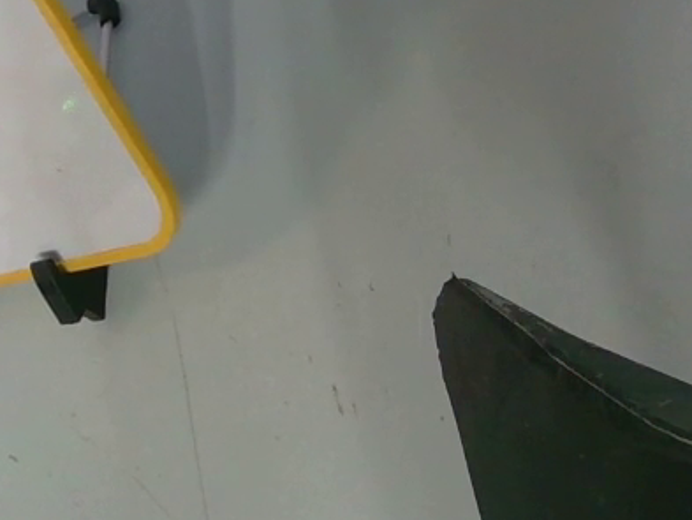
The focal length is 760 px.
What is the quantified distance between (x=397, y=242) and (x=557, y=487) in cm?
15.5

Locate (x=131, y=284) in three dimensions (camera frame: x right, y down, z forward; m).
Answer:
(-0.094, 0.011, 0.323)

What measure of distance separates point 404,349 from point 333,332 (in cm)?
2.7

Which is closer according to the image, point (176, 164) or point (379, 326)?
point (379, 326)

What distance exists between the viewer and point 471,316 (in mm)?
135

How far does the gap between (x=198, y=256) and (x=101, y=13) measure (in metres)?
0.150

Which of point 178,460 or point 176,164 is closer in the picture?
point 178,460

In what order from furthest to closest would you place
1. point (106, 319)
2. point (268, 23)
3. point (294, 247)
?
1. point (106, 319)
2. point (268, 23)
3. point (294, 247)

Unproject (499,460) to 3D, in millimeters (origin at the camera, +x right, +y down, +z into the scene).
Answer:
(23, 31, 124)

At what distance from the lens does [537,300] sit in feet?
0.747

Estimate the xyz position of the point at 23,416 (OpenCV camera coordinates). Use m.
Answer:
(-0.155, 0.076, 0.350)

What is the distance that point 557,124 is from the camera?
9.18 inches

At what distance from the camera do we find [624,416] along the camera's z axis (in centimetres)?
8.9

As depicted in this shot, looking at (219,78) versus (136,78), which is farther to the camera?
(136,78)

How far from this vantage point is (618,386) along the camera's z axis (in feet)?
0.321

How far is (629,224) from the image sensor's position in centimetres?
21.8

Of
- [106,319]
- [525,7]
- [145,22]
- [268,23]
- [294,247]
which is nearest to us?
[525,7]

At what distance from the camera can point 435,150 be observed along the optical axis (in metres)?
0.253

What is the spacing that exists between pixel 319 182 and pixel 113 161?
2.95 inches

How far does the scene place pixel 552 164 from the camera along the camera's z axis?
0.761 feet

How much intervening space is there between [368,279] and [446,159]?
0.153 ft

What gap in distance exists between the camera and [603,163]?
0.224 m

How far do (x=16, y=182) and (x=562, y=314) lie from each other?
208 mm
